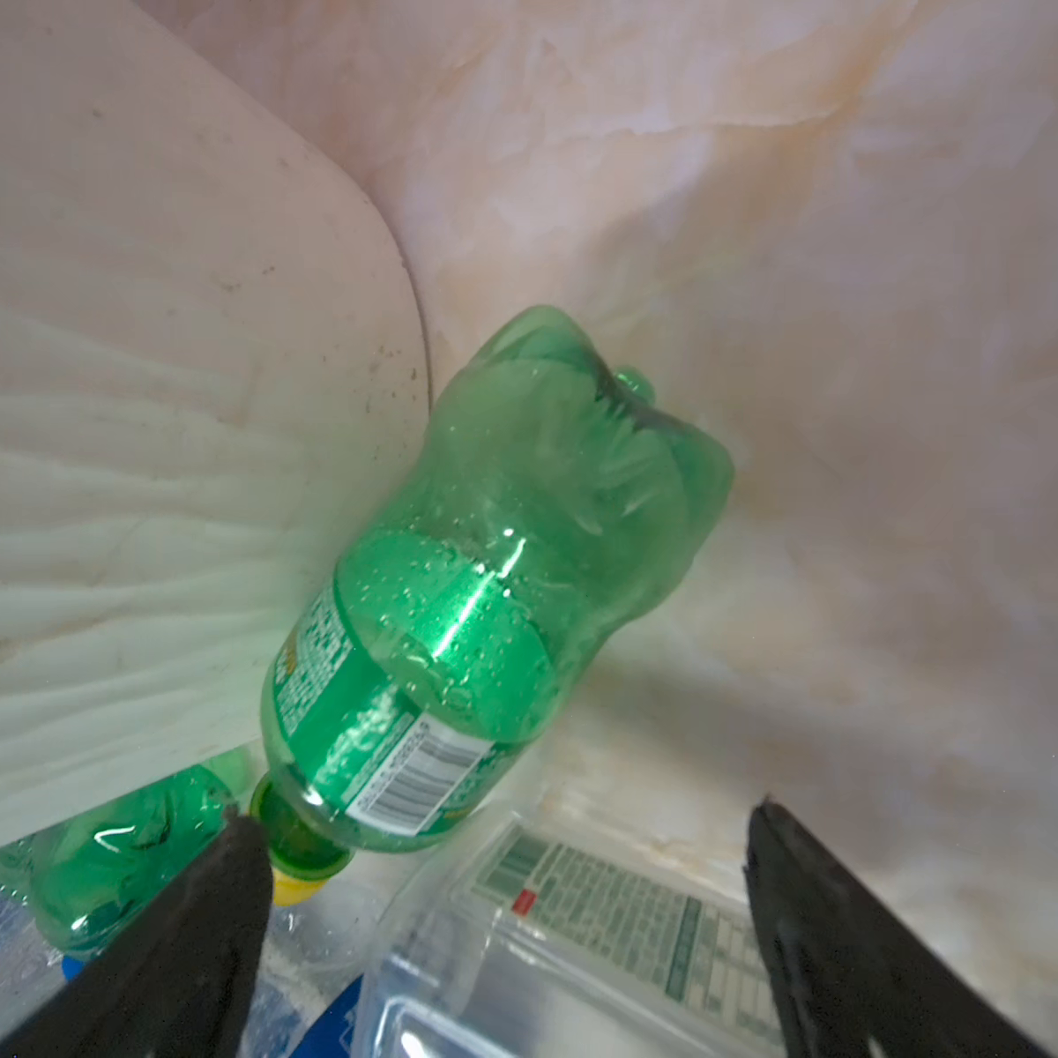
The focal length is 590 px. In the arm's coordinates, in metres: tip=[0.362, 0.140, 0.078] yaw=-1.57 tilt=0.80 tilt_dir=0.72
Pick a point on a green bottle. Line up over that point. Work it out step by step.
Green bottle: at (488, 567)
Where the gripper would land: (644, 739)
Error right in the picture ≈ -0.011 m
Error up in the picture ≈ 0.040 m
Picture right, in the arm's axes = (cos(yaw), sin(yaw)) = (cos(-1.57), sin(-1.57)) = (0.001, -1.000)
Picture up, in the arm's axes = (-sin(yaw), cos(yaw)) = (1.000, 0.001)
Move = error right × picture right + error up × picture up = -0.011 × (0.001, -1.000) + 0.040 × (1.000, 0.001) = (0.040, 0.011) m
Target = tip + move = (0.362, 0.140) + (0.040, 0.011) = (0.402, 0.151) m
Distance to move = √(0.040² + 0.011²) = 0.041 m
Lined up already (within 0.02 m)? 0.041 ≥ 0.02, so no
